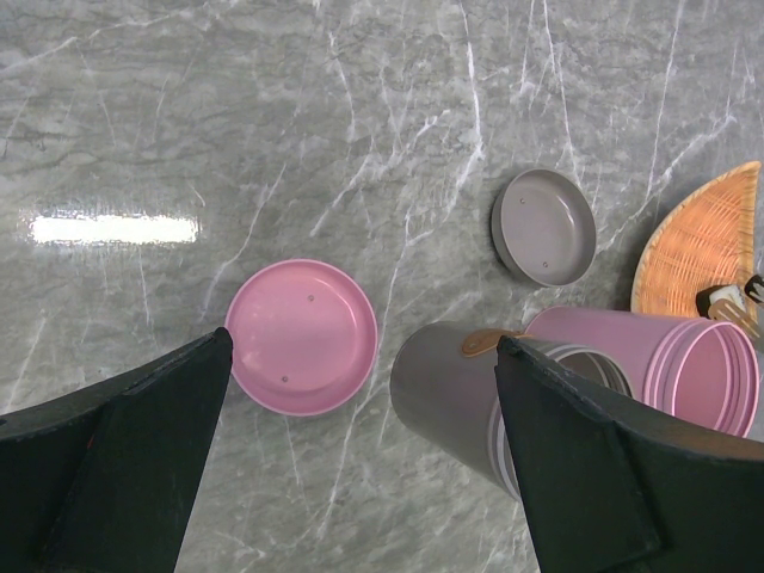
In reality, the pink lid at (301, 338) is 10.7 cm wide.
